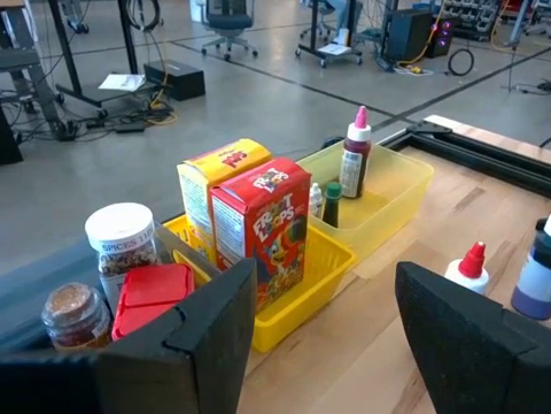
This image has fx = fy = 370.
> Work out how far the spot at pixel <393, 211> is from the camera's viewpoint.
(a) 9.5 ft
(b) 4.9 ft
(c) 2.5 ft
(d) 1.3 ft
d
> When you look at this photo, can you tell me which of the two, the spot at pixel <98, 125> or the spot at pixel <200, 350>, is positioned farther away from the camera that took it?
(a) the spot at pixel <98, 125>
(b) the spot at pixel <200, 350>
a
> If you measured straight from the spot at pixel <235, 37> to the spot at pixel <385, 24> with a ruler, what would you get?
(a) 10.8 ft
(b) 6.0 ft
b
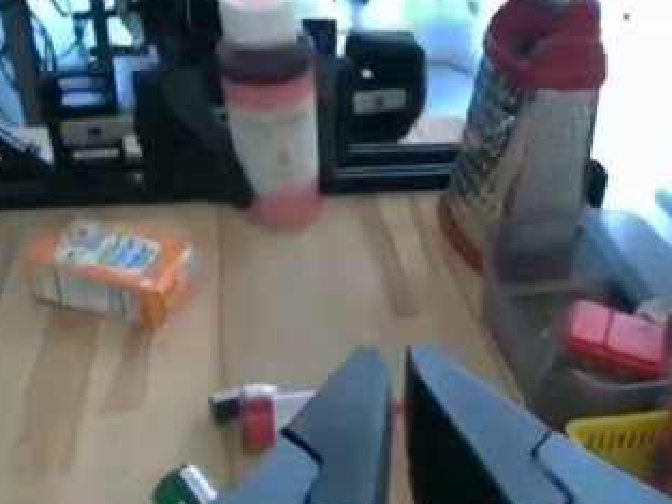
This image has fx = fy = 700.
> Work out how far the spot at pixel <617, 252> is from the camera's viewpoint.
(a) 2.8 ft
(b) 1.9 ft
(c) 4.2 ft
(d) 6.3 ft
b
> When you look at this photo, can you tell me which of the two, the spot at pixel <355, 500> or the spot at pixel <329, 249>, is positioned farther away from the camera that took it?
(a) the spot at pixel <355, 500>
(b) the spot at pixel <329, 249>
b
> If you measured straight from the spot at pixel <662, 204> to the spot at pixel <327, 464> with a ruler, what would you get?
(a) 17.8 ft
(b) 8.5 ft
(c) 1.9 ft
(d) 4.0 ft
b
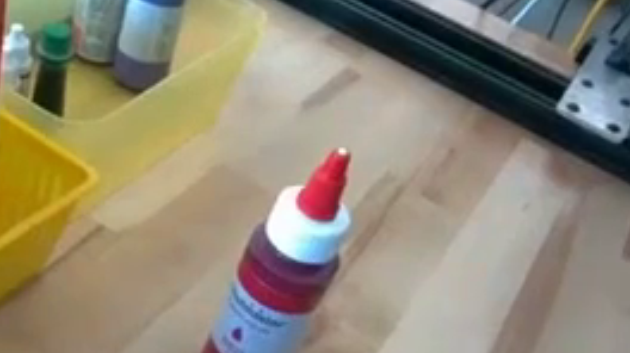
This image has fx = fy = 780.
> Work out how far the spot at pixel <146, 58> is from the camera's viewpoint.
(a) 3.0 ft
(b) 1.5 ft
b
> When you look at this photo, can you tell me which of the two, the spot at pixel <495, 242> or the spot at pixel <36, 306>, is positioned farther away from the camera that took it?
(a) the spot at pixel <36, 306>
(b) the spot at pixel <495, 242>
b
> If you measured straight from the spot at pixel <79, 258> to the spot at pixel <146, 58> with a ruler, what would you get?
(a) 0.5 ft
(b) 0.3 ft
a
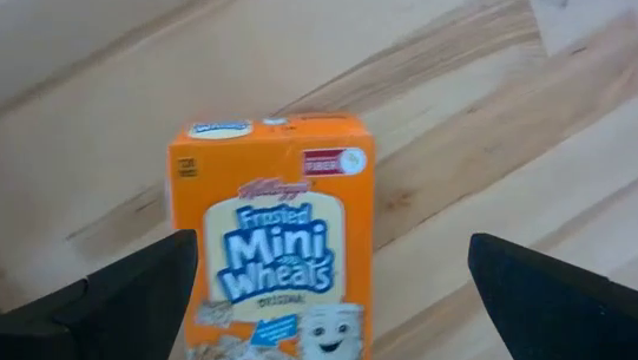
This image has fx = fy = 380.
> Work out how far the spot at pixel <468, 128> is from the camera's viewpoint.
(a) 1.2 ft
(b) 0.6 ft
b
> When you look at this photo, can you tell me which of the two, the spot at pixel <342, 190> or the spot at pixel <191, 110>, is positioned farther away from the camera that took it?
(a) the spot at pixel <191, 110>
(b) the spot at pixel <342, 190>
a
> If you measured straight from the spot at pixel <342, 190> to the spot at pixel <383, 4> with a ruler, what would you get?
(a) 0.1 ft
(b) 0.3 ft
b
